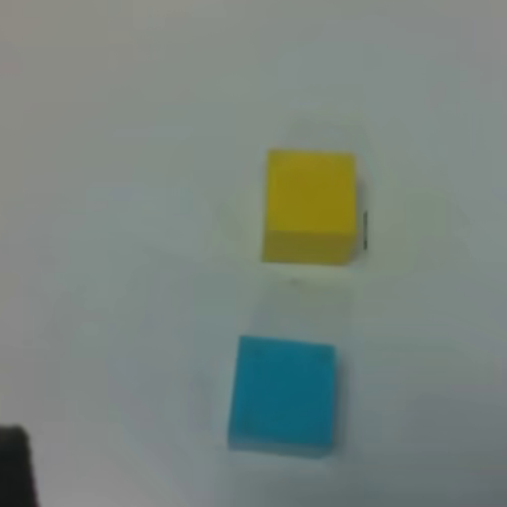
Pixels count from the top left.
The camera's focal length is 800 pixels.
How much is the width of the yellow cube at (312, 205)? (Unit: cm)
Around 4.0 centimeters
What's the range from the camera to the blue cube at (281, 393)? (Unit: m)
Around 0.305 meters
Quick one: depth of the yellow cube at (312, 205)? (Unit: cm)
Around 33.5 centimeters
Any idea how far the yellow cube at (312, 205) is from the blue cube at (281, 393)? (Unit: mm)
Around 80 millimeters
